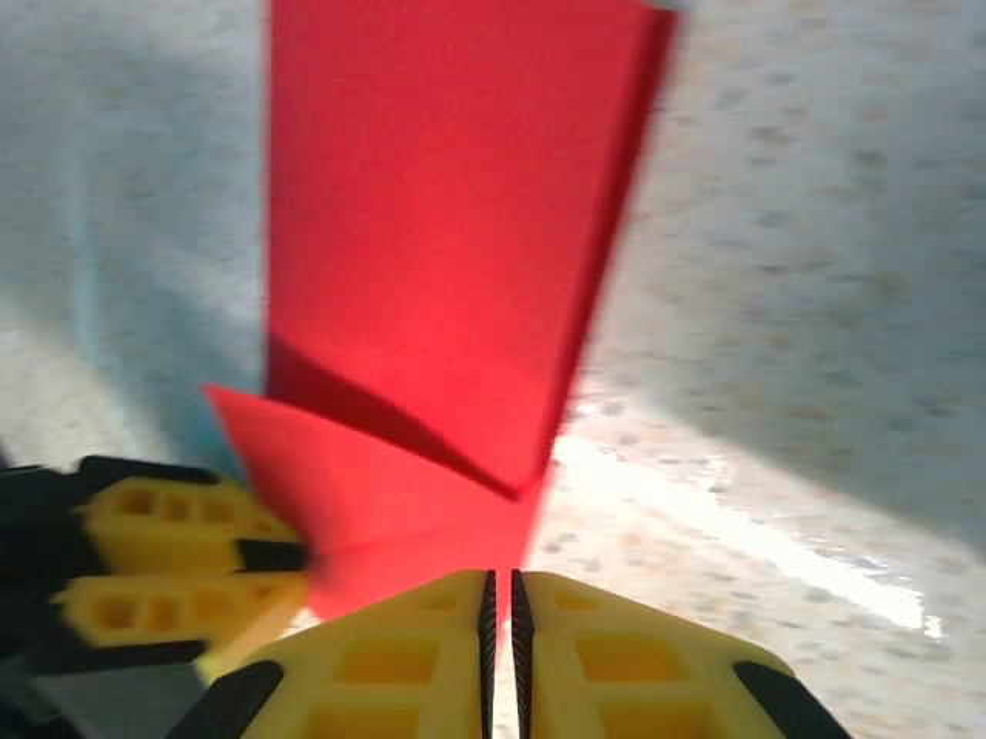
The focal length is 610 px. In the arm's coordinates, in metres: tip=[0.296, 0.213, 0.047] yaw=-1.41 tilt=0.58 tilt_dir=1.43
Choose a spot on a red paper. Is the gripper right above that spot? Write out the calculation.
Red paper: pixel (456, 137)
Spot straight below the gripper: (611, 487)
Error right in the image: about -0.036 m
Error up in the image: about 0.071 m
Image right, in the arm's axes = (cos(yaw), sin(yaw)) = (cos(-1.41), sin(-1.41)) = (0.160, -0.987)
Image up, in the arm's axes = (-sin(yaw), cos(yaw)) = (0.987, 0.160)
Move = error right * image right + error up * image up = -0.036 * (0.160, -0.987) + 0.071 * (0.987, 0.160) = (0.064, 0.047) m
Target = tip + move = (0.296, 0.213) + (0.064, 0.047) = (0.360, 0.260) m
Distance to move = sqrt(0.064^2 + 0.047^2) = 0.079 m
Lined up (within 0.02 m)? 0.079 >= 0.02, so no
